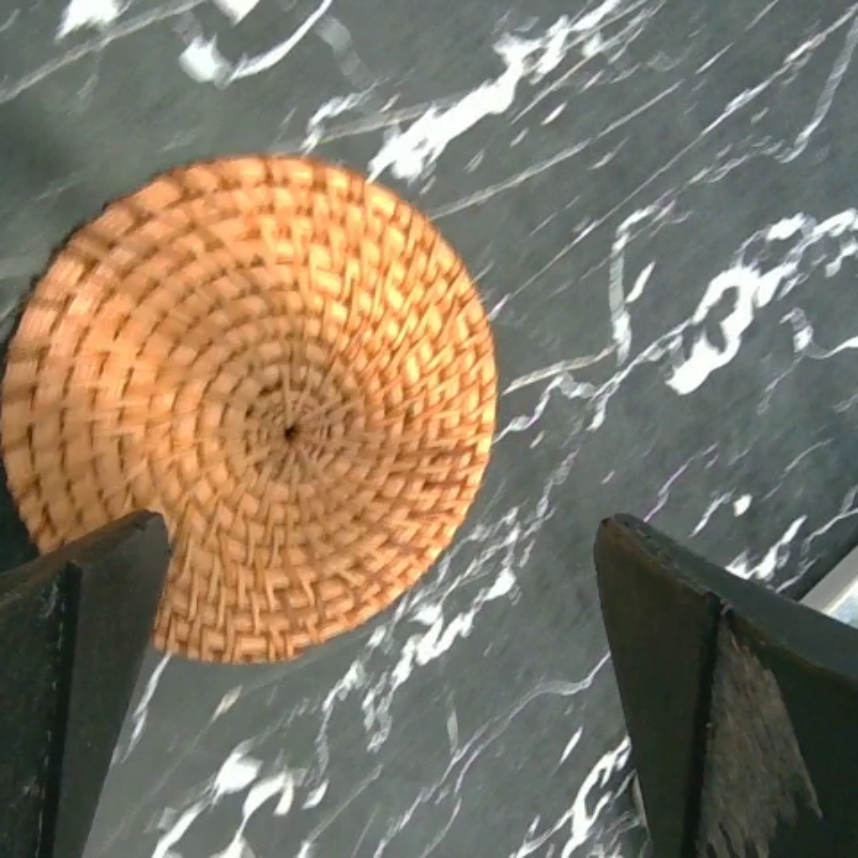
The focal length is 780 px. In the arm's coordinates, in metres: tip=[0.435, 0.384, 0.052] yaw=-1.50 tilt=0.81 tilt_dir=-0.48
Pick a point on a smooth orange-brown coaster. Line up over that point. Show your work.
Smooth orange-brown coaster: pixel (249, 374)
Spot straight below the gripper: (324, 497)
Error right in the image ≈ -0.016 m
Error up in the image ≈ 0.028 m
Image right, in the arm's axes = (cos(yaw), sin(yaw)) = (cos(-1.50), sin(-1.50)) = (0.071, -0.997)
Image up, in the arm's axes = (-sin(yaw), cos(yaw)) = (0.997, 0.071)
Move = error right · image right + error up · image up = -0.016 · (0.071, -0.997) + 0.028 · (0.997, 0.071) = (0.027, 0.018) m
New position = tip + move = (0.435, 0.384) + (0.027, 0.018) = (0.462, 0.402) m
Length of the move = √(0.027² + 0.018²) = 0.032 m
Lined up before the move (within 0.02 m)? 0.032 ≥ 0.02, so no
